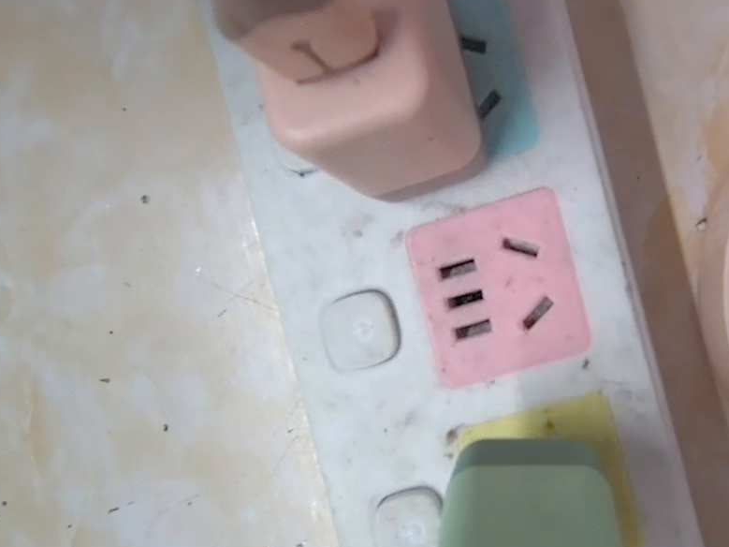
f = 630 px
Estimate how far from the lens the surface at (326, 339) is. around 14.3 cm
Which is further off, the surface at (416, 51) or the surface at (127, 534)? the surface at (127, 534)
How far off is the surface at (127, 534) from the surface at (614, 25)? around 18.6 cm
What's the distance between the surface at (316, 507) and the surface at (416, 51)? around 12.7 cm
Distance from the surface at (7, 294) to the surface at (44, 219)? around 2.3 cm
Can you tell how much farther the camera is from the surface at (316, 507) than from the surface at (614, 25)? around 2.7 cm
